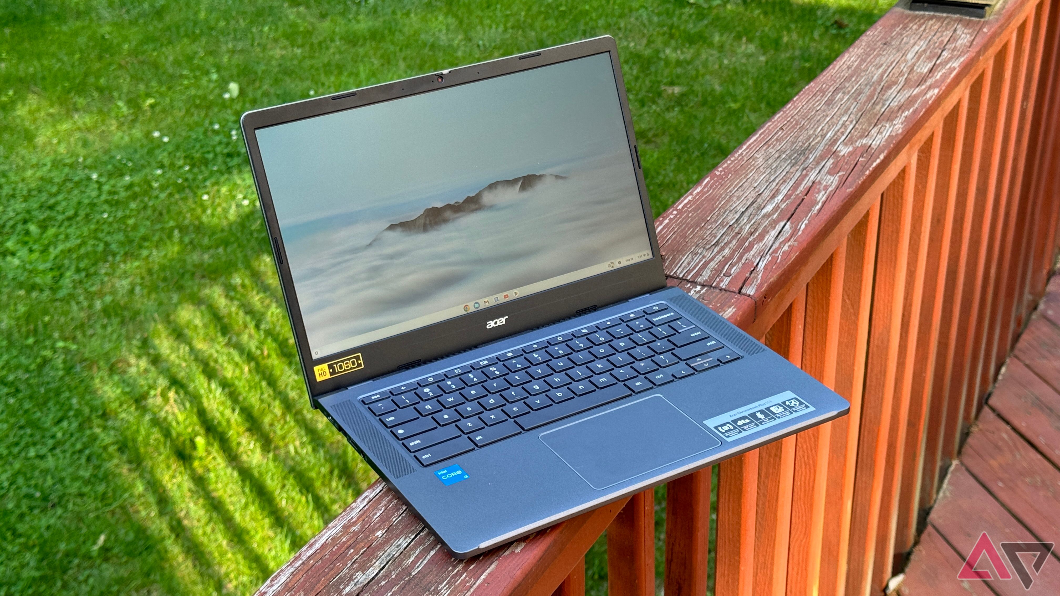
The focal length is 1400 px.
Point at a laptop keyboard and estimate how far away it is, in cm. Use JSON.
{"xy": [545, 383], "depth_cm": 101.0}
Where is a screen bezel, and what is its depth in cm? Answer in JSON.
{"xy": [476, 319], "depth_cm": 106.8}
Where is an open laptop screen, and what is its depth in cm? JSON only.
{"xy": [453, 199], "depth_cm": 106.8}
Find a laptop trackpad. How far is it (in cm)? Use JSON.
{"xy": [627, 441], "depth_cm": 95.2}
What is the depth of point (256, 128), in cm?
100.8
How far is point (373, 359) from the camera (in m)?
1.033
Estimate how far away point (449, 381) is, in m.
1.015
